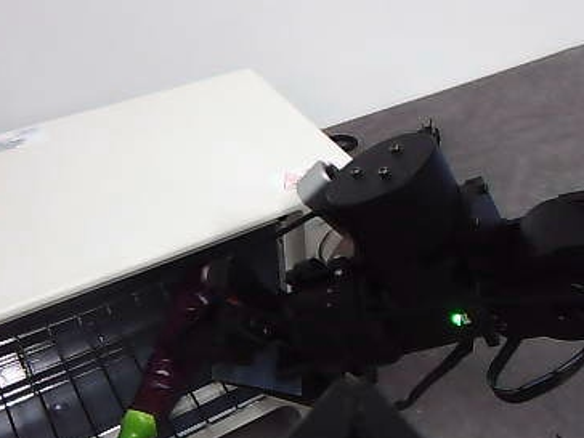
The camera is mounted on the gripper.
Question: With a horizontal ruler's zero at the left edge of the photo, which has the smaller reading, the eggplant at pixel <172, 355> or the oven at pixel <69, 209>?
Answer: The oven.

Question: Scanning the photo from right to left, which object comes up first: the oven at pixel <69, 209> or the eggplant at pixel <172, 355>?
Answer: The eggplant.

